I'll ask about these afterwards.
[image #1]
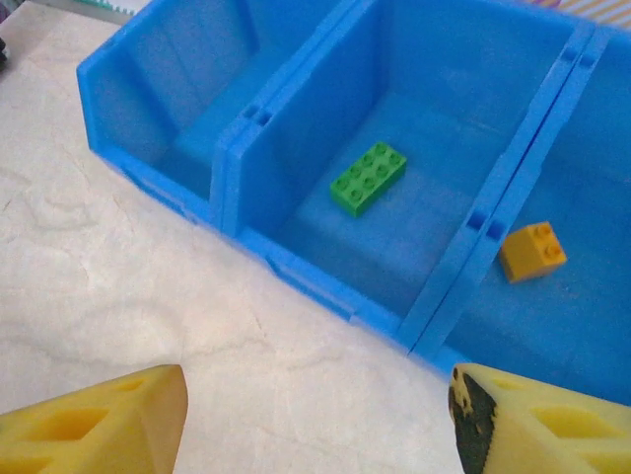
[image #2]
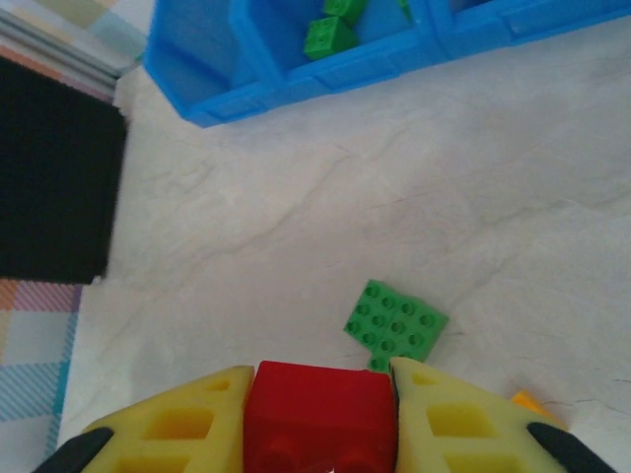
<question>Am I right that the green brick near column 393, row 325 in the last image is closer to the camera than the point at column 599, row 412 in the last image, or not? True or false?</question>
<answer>False</answer>
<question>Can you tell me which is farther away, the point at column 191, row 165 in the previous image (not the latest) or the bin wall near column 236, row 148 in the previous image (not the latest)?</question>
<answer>The point at column 191, row 165 in the previous image (not the latest)</answer>
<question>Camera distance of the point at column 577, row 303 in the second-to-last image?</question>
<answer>Approx. 28.3 cm</answer>
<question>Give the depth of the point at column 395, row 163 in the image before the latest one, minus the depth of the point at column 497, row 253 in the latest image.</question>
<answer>5.5 cm</answer>
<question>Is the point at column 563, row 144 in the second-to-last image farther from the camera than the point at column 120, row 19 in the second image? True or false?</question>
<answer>False</answer>
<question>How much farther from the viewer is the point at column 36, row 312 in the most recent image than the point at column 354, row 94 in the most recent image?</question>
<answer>Approx. 28.2 cm</answer>
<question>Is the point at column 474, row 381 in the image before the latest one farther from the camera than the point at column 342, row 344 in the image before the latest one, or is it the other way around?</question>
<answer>The point at column 342, row 344 in the image before the latest one</answer>
